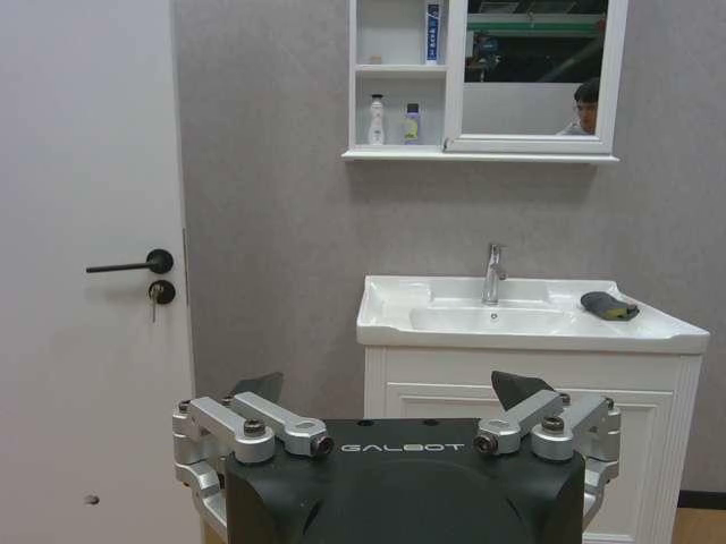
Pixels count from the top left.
**Question:** What depth does the camera see the small dark grey towel at (609, 304) at?
**Answer:** 1.3 m

**Question:** farther from camera: point (187, 528) or the white rectangular ceramic washbasin at (522, 323)?
**Answer:** the white rectangular ceramic washbasin at (522, 323)

**Question:** How far away from the viewer does point (483, 342) sit?
**Answer:** 1.0 m

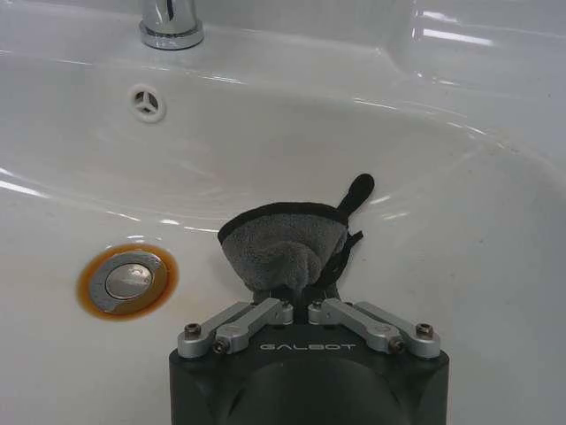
**Question:** What depth does the camera see the towel at (283, 253) at?
**Answer:** 0.2 m

**Question:** How far away from the viewer does point (93, 34) sit?
**Answer:** 0.3 m

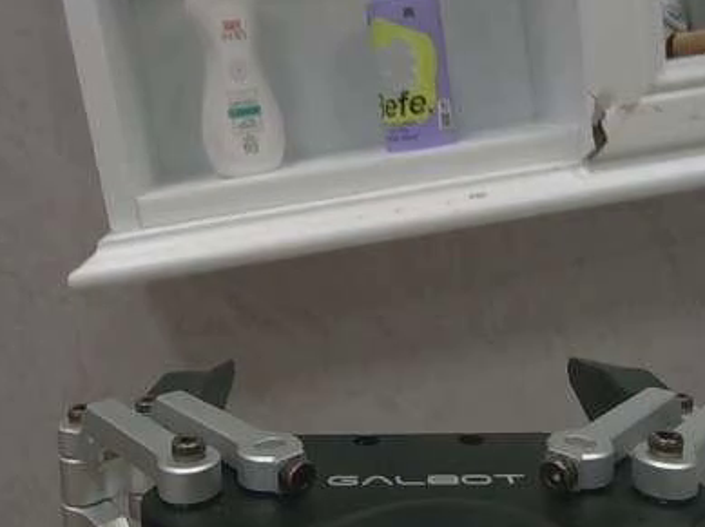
**Question:** What depth does the camera see the purple shampoo bottle at (410, 47) at?
**Answer:** 0.4 m

**Question:** How far away from the viewer does the white facial cleanser bottle at (229, 47) sit?
**Answer:** 0.4 m

